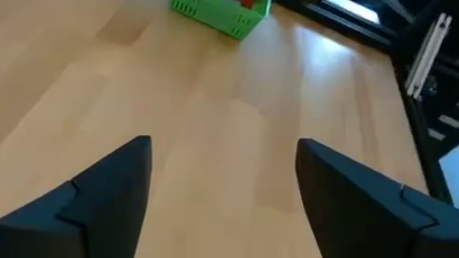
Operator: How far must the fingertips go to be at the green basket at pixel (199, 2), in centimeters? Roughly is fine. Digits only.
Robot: 45
